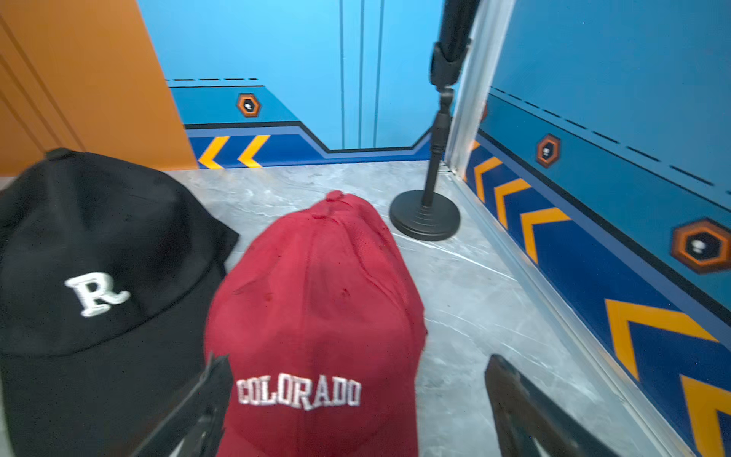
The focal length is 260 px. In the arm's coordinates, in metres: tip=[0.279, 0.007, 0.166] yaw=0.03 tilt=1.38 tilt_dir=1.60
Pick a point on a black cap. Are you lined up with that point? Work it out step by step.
Black cap: at (99, 237)
Going straight down, the gripper lands at: (357, 449)
Offset right in the picture ~ -0.205 m
Offset up in the picture ~ 0.108 m
Picture right, in the arm's axes = (cos(yaw), sin(yaw)) = (cos(0.03), sin(0.03)) = (1.000, 0.030)
Picture up, in the arm's axes = (-sin(yaw), cos(yaw)) = (-0.030, 1.000)
Move = offset right * picture right + offset up * picture up = -0.205 * (1.000, 0.030) + 0.108 * (-0.030, 1.000) = (-0.208, 0.102) m
New position = tip + move = (0.279, 0.007) + (-0.208, 0.102) = (0.071, 0.109) m
Distance to move = sqrt((-0.208)**2 + 0.102**2) = 0.232 m
Lined up (within 0.02 m)? 0.232 >= 0.02, so no
